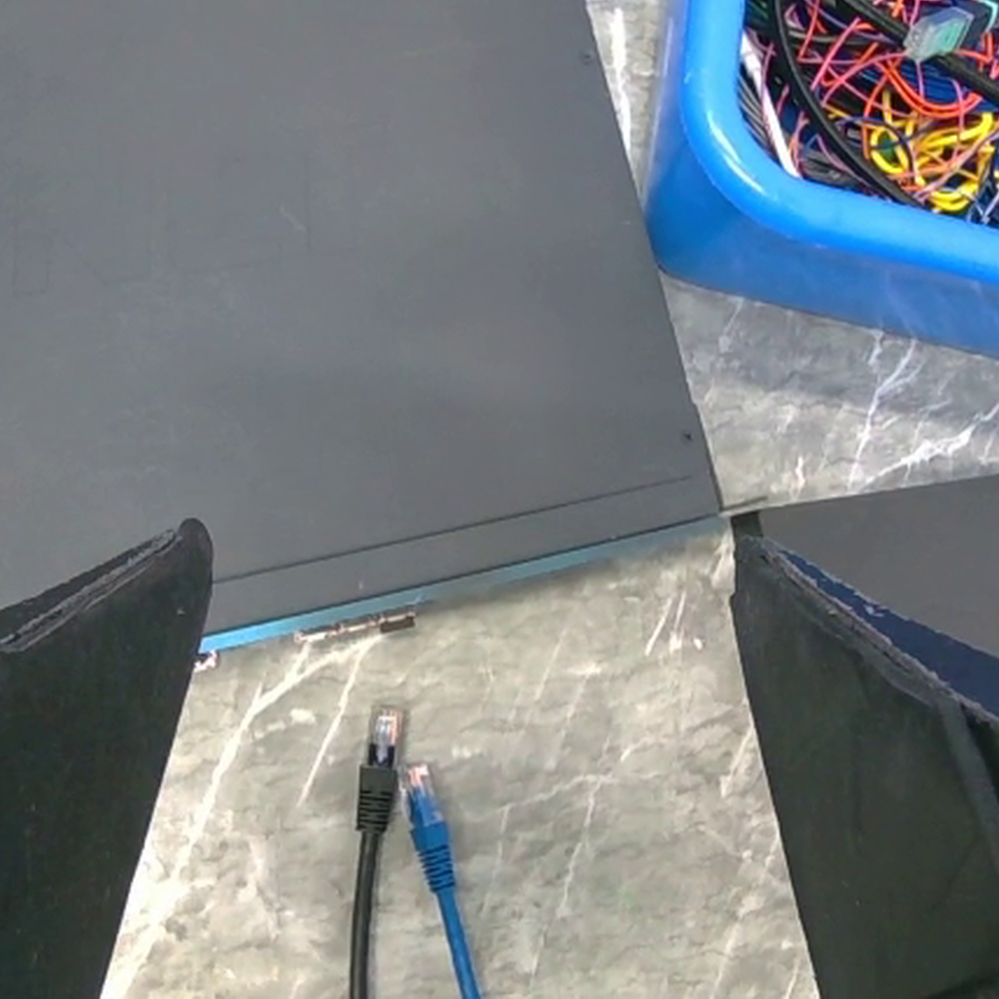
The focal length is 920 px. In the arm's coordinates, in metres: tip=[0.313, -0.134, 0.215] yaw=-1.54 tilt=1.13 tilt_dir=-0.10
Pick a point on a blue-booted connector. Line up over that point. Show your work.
Blue-booted connector: at (428, 825)
Going straight down, the gripper lands at: (356, 606)
Gap right in the image ≈ 0.033 m
Gap up in the image ≈ -0.074 m
Image right, in the arm's axes = (cos(yaw), sin(yaw)) = (cos(-1.54), sin(-1.54)) = (0.031, -1.000)
Image up, in the arm's axes = (-sin(yaw), cos(yaw)) = (1.000, 0.031)
Move = gap right × image right + gap up × image up = 0.033 × (0.031, -1.000) + (-0.074) × (1.000, 0.031) = (-0.073, -0.035) m
Target = tip + move = (0.313, -0.134) + (-0.073, -0.035) = (0.240, -0.169) m
Distance to move = √((-0.073)² + (-0.035)²) = 0.081 m
Already lined up (within 0.02 m)? 0.081 ≥ 0.02, so no
